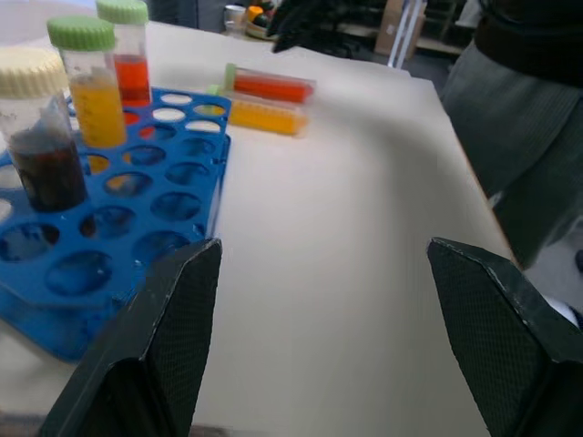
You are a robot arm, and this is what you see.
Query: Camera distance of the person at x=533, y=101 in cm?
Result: 56.7 cm.
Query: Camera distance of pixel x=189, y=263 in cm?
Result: 7.9 cm.
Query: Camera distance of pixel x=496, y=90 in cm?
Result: 60.2 cm.
